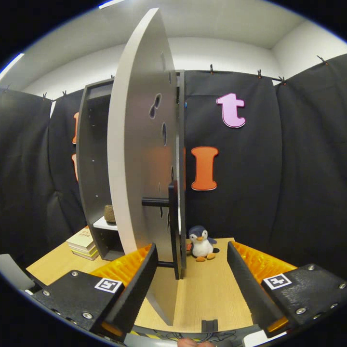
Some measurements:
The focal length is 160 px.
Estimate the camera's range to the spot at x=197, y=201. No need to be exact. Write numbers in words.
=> ninety-one centimetres
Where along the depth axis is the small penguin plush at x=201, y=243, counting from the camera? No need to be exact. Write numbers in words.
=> sixty-eight centimetres
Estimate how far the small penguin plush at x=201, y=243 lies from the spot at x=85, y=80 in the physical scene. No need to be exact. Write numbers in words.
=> one hundred sixty-two centimetres
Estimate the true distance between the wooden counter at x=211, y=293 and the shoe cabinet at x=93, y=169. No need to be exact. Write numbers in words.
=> seventy-three centimetres
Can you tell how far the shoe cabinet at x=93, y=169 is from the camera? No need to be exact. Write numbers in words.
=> fifty-seven centimetres
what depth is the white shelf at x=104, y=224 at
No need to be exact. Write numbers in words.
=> fifty-three centimetres
